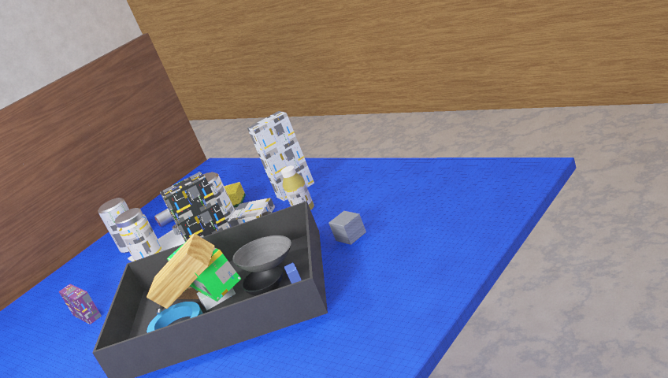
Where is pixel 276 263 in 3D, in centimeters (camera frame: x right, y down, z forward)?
(-10.8, 13.8, 132.7)

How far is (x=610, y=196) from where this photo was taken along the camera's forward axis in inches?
104.67

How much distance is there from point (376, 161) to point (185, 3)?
3505mm

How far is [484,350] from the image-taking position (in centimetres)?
216.7

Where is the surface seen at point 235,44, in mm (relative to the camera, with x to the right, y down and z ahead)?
(-653, -955, 4721)

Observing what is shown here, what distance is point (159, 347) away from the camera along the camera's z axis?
4.009 feet

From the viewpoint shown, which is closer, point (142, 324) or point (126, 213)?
point (142, 324)

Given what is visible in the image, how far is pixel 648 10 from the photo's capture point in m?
2.98

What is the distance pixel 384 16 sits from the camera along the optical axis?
12.595 ft

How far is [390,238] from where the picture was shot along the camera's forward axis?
53.71 inches

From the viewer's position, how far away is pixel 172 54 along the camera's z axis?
5212 mm

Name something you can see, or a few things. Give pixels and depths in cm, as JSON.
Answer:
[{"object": "block", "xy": [292, 273], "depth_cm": 132.4}, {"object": "cube", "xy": [347, 227], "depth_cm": 138.1}]

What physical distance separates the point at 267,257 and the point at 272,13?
3.20 meters

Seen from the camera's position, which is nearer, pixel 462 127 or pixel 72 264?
pixel 72 264

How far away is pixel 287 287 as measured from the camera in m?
1.19

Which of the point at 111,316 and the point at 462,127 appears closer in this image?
the point at 111,316

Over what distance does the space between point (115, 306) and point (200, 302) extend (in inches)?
6.25

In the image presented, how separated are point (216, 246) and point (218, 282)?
0.19 m
